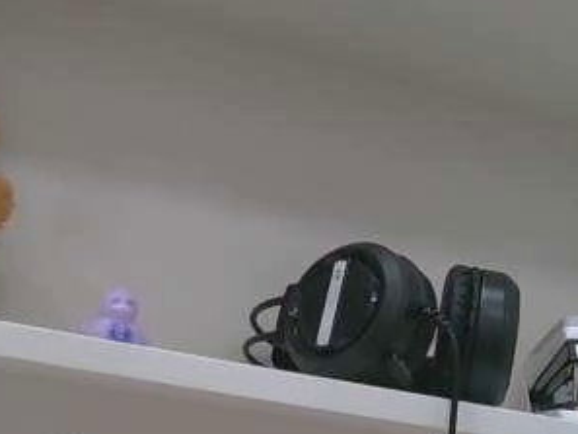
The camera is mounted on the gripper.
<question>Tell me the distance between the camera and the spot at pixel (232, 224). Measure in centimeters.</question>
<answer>68.1 cm from the camera.</answer>
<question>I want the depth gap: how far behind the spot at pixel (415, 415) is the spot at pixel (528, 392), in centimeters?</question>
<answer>19.1 cm, approximately.</answer>
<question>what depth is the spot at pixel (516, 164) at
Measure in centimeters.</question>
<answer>Approximately 79.1 cm.</answer>
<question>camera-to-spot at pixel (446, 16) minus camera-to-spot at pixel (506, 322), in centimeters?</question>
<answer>Something like 16.2 cm.</answer>
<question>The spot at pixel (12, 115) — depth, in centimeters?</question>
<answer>Approximately 64.0 cm.</answer>
